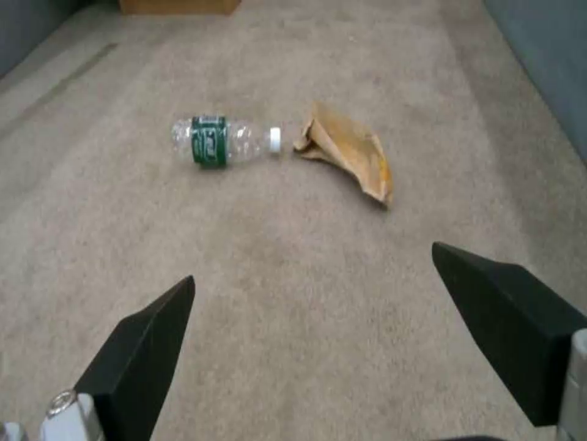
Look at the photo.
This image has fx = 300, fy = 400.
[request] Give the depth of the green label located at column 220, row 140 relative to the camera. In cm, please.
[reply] Estimated at 47.0 cm.
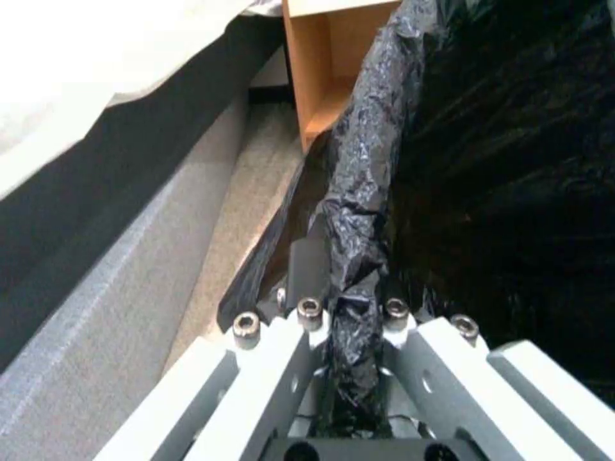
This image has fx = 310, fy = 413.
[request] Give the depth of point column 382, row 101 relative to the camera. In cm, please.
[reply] Estimated at 12.1 cm.
